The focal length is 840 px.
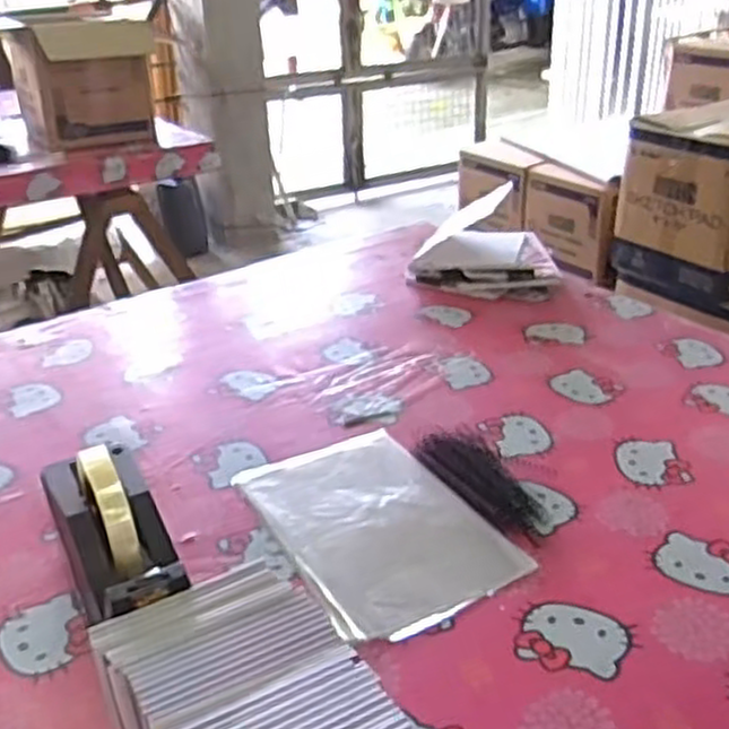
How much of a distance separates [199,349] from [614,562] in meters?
0.60

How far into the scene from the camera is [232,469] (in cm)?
86.1

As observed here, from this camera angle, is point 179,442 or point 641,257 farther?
point 641,257

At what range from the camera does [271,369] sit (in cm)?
105.9

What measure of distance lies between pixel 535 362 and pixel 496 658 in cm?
49.7

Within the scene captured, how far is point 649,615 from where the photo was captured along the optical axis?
665 mm

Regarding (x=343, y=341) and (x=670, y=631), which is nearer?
(x=670, y=631)

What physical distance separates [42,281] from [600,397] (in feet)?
6.44

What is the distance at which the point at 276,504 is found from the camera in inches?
31.44

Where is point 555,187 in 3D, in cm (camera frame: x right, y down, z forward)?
(53.9, -50.1, 236.5)

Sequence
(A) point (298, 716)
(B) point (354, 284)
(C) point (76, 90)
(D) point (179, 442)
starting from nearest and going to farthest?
(A) point (298, 716) → (D) point (179, 442) → (B) point (354, 284) → (C) point (76, 90)

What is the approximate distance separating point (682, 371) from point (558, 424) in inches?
8.72

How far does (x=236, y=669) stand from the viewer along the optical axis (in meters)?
0.54

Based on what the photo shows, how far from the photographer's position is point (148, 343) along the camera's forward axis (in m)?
1.12

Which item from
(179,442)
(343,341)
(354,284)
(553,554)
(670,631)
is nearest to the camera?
(670,631)

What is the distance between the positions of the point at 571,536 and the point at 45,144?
180.2 cm

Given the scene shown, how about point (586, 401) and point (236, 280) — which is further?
point (236, 280)

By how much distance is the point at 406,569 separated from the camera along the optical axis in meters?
0.72

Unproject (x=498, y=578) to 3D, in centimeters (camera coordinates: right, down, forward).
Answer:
(11.2, 17.8, 70.1)

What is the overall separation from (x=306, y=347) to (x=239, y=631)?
1.940 ft

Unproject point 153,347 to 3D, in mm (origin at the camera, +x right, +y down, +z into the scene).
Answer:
(-278, -22, 1105)

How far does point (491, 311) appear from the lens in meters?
1.20

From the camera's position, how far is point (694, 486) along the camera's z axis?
815mm
